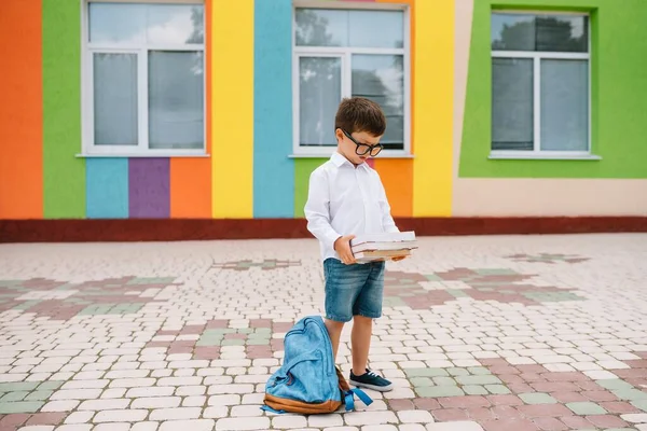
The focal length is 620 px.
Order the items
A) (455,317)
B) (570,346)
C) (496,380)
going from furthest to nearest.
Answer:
1. (455,317)
2. (570,346)
3. (496,380)

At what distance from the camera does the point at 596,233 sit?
1112 cm

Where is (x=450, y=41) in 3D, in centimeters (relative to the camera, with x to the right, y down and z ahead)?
(219, -301, 1073)

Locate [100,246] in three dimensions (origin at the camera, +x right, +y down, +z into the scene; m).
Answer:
(-3.50, 0.48, 9.77)

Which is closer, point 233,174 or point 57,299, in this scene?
point 57,299

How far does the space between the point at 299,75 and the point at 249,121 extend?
1298 millimetres

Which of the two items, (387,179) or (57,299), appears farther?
(387,179)

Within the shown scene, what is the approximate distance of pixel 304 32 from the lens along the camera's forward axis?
1090cm

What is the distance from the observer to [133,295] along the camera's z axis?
581cm

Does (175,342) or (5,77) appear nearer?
(175,342)

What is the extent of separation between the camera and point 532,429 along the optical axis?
2.63 meters

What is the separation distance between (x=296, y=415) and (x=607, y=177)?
9992 millimetres

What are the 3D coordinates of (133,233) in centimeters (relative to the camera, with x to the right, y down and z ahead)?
(-315, 29, 1030)

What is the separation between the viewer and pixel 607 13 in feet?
36.5

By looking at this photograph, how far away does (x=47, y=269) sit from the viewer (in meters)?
7.41

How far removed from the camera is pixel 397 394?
3.12 m

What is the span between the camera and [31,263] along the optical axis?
7934mm

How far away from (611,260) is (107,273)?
6.26 metres

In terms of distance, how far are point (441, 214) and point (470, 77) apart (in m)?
2.46

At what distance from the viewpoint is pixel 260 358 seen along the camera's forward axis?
3756 millimetres

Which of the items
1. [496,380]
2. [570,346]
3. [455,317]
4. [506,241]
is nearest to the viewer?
[496,380]

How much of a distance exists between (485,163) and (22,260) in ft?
24.6

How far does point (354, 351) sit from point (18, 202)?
8.68 metres
